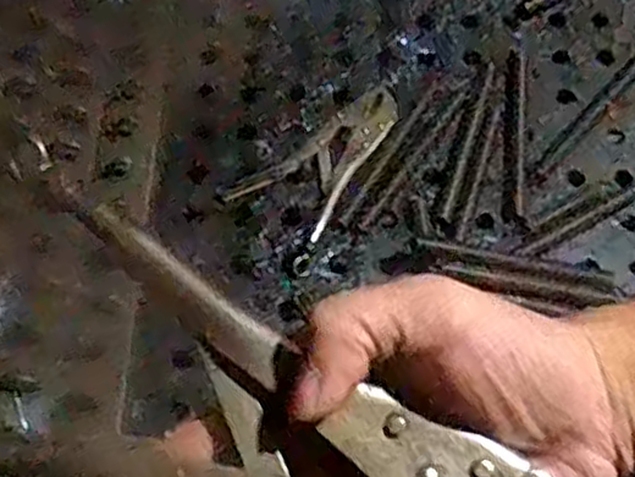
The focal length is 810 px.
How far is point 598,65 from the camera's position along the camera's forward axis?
92.6cm

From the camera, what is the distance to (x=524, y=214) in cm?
84.9

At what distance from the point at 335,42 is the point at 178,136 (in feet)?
0.711

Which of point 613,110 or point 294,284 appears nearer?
point 294,284

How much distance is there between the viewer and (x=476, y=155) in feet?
2.855

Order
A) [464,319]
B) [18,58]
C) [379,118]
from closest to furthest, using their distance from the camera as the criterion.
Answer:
[464,319]
[18,58]
[379,118]

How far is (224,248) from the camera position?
0.810m

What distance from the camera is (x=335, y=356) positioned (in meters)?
0.248

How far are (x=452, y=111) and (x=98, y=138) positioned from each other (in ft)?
1.239

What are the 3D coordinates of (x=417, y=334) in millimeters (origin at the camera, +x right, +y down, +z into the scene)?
(31, 29, 248)

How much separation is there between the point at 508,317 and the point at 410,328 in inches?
1.31

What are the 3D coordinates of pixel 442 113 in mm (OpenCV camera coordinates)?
(137, -137, 889)

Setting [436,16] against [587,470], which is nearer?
[587,470]

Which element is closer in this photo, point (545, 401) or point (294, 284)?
point (545, 401)

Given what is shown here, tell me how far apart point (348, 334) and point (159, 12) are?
0.721 meters

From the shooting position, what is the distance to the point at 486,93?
0.896 metres

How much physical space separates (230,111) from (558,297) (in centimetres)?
39.8

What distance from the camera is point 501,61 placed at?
913 millimetres

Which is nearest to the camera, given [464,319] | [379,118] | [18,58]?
[464,319]

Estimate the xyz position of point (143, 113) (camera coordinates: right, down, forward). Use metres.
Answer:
(-0.175, -0.126, 0.811)

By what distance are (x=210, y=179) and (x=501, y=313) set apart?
62.1 centimetres

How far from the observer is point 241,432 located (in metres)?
0.263

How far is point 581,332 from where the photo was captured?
272mm
